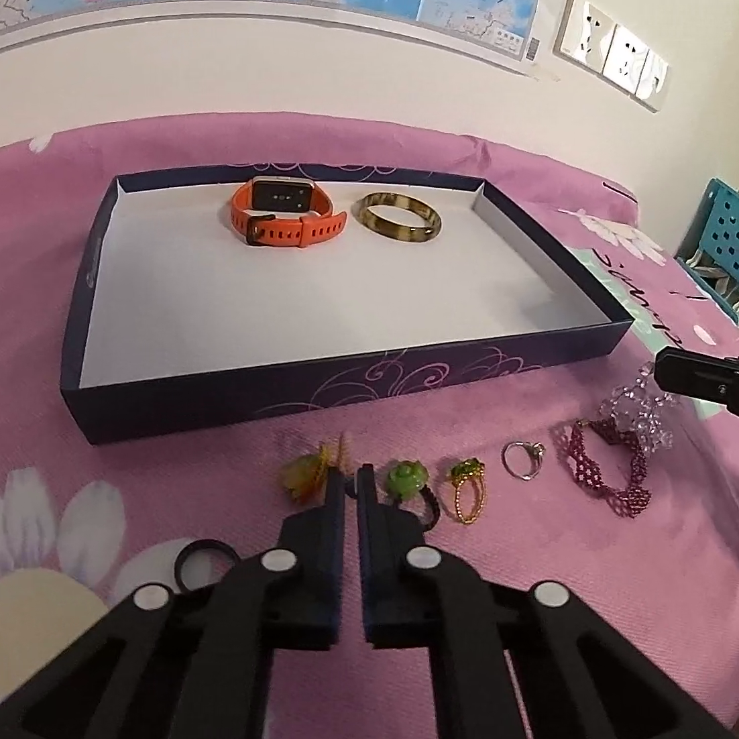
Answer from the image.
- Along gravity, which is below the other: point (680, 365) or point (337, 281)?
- point (337, 281)
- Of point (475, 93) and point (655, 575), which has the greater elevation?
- point (475, 93)
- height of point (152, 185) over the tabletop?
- approximately 0.018 m
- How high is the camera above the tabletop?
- approximately 0.134 m
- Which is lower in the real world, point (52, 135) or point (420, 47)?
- point (52, 135)
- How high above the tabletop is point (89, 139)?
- approximately 0.033 m
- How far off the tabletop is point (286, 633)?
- approximately 0.052 m
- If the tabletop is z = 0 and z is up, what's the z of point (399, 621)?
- approximately 0.057 m
